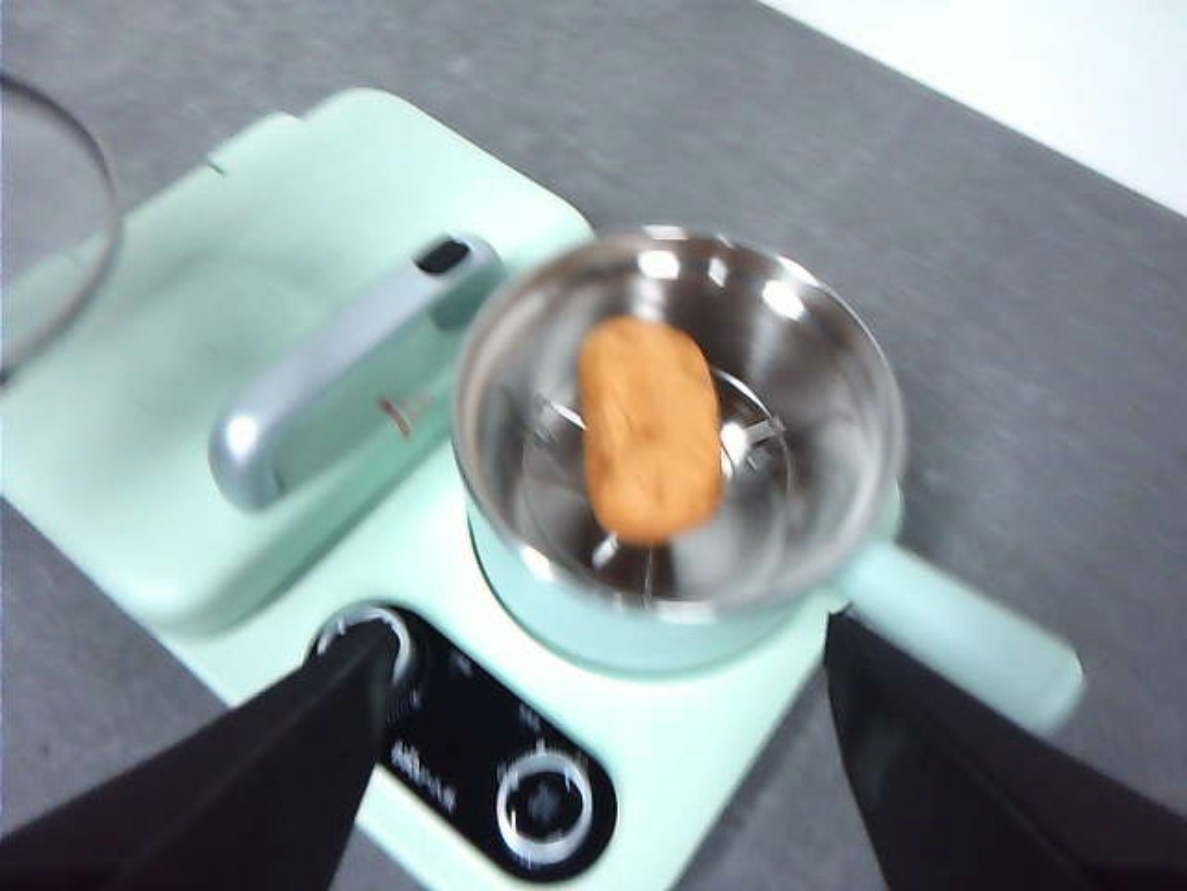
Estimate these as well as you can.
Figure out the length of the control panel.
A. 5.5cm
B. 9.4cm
B
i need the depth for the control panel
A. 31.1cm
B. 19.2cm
A
